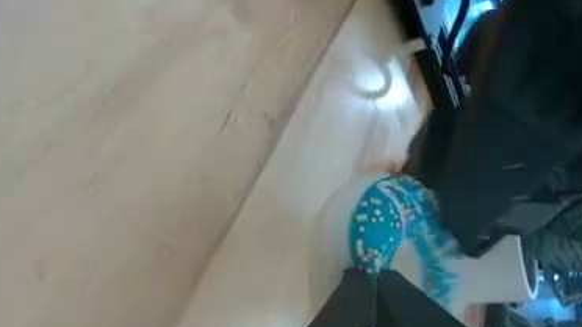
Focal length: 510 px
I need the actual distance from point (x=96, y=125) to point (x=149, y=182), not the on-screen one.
I get 2.7 cm.

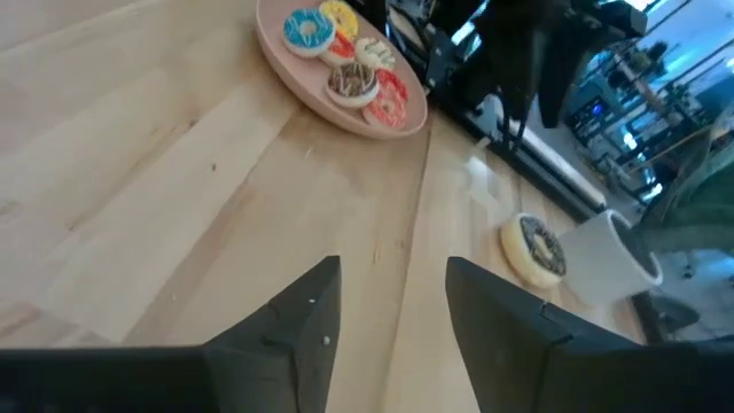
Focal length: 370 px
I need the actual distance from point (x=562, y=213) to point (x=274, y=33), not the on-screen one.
I get 45.9 cm.

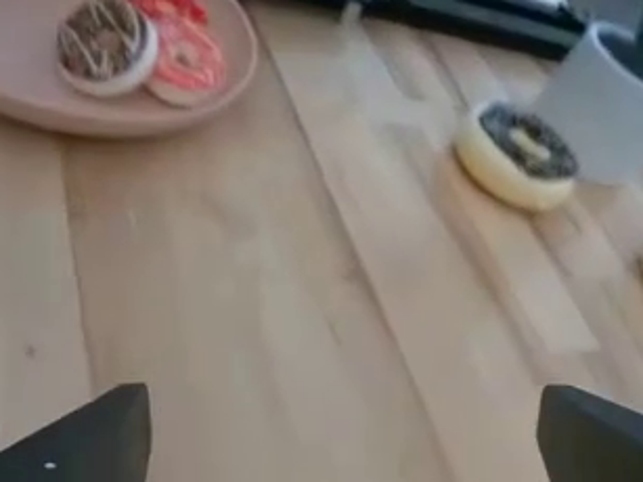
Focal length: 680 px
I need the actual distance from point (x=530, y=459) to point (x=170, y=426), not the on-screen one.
I get 16.0 cm.

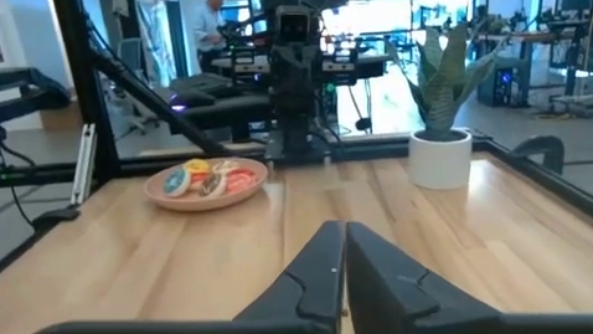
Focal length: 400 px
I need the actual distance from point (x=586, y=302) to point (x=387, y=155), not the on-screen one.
I get 45.2 cm.

